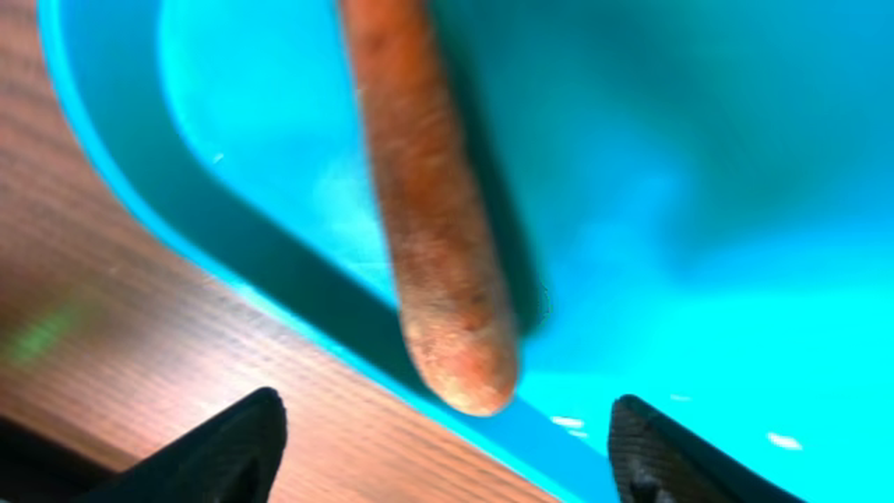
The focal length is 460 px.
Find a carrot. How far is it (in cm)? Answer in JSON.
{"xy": [457, 316], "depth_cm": 10.9}
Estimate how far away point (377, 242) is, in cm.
12.6
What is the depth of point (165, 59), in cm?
10.5
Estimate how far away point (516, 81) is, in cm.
9.8
